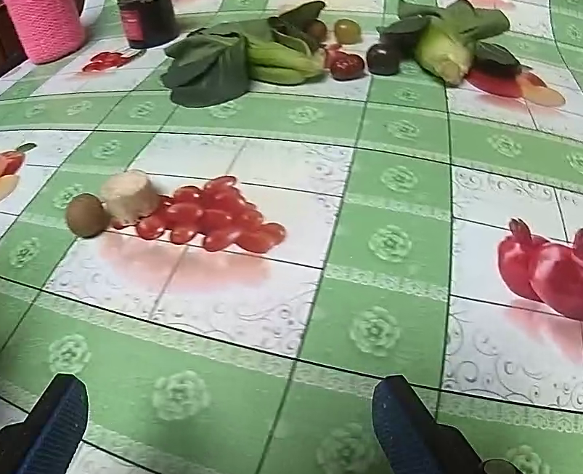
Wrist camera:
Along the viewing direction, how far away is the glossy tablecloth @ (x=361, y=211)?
The scene depth at the glossy tablecloth @ (x=361, y=211) is 22.9 cm.
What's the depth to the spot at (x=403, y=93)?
The spot at (x=403, y=93) appears at a camera distance of 31.7 cm.
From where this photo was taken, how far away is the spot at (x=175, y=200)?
The spot at (x=175, y=200) appears at a camera distance of 24.4 cm.
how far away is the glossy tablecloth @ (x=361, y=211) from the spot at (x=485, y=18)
Taking depth into account, the spot at (x=485, y=18) and the glossy tablecloth @ (x=361, y=211) are 24.8 cm apart.
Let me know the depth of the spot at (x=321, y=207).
Measured from the camera, the spot at (x=321, y=207) is 23.2 cm away.
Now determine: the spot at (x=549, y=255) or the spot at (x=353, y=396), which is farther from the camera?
Of the spot at (x=549, y=255) and the spot at (x=353, y=396), the one with the larger depth is the spot at (x=549, y=255).
